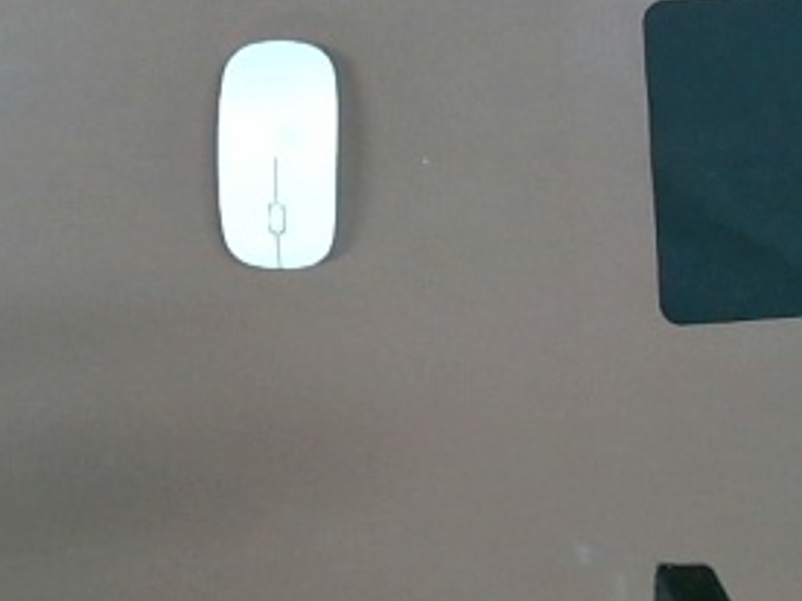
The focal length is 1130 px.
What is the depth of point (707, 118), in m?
0.562
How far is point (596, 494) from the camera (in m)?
0.581
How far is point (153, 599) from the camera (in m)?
0.592
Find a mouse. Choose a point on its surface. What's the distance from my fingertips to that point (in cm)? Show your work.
Where the fingertips would meet: pixel (326, 588), depth ≈ 16.4 cm
Mouse: pixel (281, 118), depth ≈ 55.2 cm
Forward = object depth - fingertip depth = 55.2 - 16.4 = 38.8 cm
Right of the fingertips ≈ -4.6 cm
Down from the fingertips ≈ -8.3 cm
Straight-line distance = sqrt(forward^2 + right^2 + down^2) = sqrt(38.8^2 + (-4.6)^2 + (-8.3)^2) = 39.9 cm
